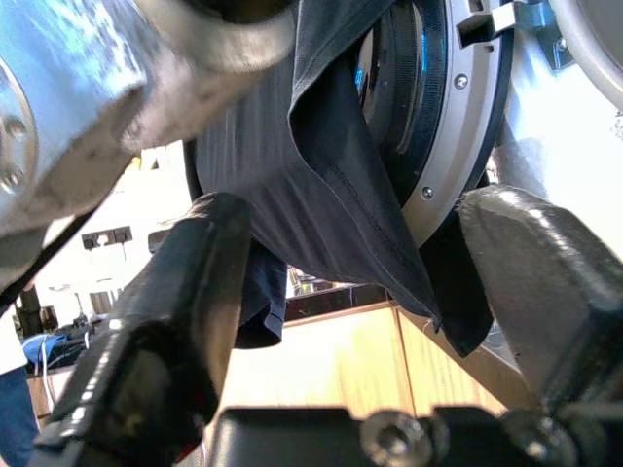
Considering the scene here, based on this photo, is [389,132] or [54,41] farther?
[389,132]

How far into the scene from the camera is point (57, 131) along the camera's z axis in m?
0.112

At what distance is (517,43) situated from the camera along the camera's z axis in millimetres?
281

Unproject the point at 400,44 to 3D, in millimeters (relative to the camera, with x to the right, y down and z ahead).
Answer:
(72, -147, 317)

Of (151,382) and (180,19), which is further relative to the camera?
(180,19)

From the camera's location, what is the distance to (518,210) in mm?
79

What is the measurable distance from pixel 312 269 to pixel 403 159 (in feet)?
0.693

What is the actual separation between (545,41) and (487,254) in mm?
253

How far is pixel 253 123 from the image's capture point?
455 mm

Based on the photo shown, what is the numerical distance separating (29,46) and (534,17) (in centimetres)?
29.6

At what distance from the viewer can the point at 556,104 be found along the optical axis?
0.271 m

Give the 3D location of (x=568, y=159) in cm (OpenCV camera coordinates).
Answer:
(17.5, -4.6, 26.5)

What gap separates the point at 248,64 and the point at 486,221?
7.7 cm

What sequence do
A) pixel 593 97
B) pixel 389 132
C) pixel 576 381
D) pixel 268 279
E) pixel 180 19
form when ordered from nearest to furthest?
1. pixel 576 381
2. pixel 180 19
3. pixel 593 97
4. pixel 389 132
5. pixel 268 279

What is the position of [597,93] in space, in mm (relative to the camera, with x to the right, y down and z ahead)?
(176, -81, 241)

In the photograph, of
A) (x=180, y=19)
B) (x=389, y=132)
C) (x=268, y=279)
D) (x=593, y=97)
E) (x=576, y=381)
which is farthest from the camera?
(x=268, y=279)

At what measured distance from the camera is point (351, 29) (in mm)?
302

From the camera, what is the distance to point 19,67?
0.105m

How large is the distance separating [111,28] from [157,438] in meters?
0.099

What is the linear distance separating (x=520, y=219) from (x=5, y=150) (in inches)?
5.46

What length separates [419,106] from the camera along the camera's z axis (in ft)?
1.077

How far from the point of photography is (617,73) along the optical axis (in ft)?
0.731

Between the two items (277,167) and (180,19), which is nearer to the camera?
(180,19)
